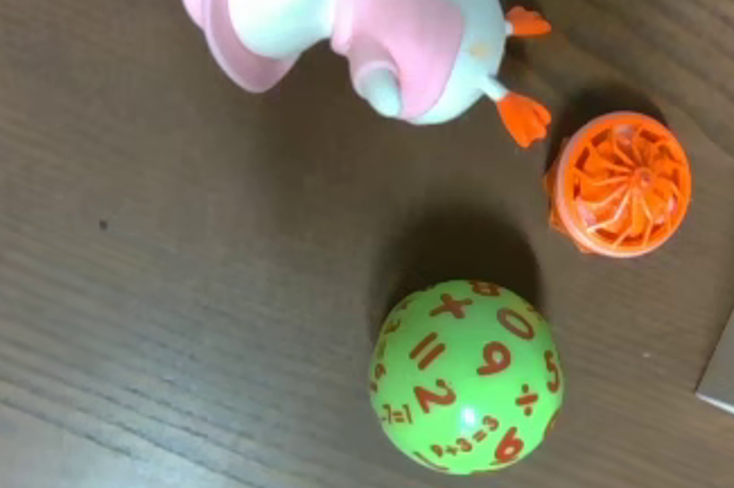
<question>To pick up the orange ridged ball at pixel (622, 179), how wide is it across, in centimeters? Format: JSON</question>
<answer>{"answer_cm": 5.3}</answer>
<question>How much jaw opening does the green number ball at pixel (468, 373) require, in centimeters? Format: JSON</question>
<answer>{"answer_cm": 6.3}</answer>
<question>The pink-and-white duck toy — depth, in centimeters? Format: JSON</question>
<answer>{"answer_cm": 22.3}</answer>
